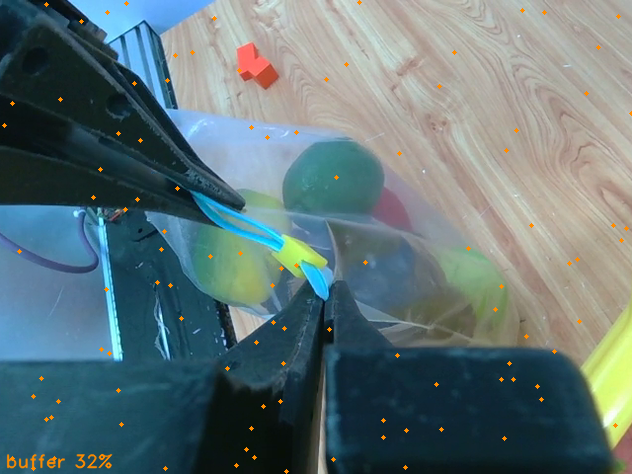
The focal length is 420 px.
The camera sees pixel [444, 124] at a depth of 42.4 centimetres.
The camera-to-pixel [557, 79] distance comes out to 39.5 centimetres.
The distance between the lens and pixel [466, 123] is 41.4 centimetres.
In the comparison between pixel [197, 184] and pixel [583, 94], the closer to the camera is pixel [197, 184].
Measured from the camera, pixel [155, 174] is 17.2 centimetres away.
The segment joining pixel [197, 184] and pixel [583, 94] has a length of 37.8 centimetres.
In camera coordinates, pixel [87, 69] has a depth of 12.2 centimetres.
